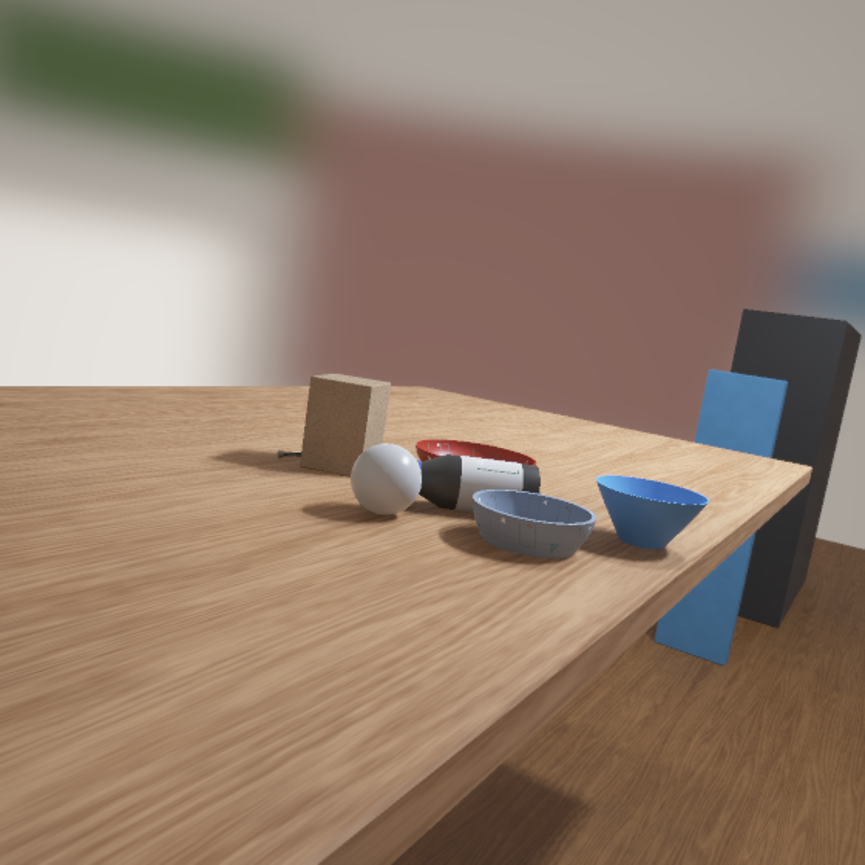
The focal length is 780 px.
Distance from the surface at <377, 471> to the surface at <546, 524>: 13.4 cm
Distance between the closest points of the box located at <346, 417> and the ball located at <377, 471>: 9.0 cm
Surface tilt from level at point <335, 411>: 90°
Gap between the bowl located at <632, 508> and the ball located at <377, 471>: 14.8 cm
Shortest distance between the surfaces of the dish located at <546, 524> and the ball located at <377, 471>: 4.3 cm
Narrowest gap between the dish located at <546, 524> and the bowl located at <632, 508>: 2.7 cm
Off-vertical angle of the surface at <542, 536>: 19°
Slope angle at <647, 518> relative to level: 59°
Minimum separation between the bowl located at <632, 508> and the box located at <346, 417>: 21.7 cm
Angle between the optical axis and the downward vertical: 81°
